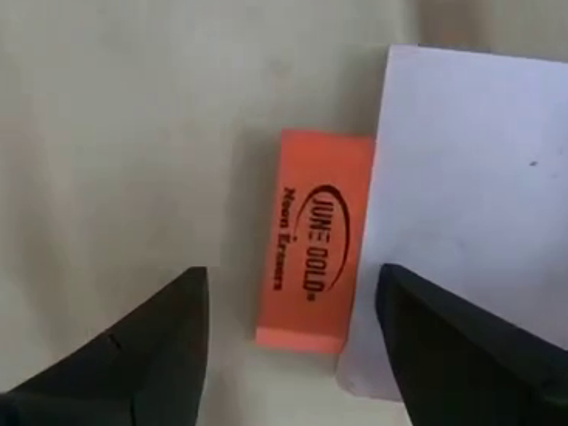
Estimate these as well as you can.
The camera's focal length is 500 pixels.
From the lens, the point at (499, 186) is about 96 millimetres away.
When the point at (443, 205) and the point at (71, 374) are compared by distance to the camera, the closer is the point at (71, 374).
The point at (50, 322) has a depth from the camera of 102 millimetres.
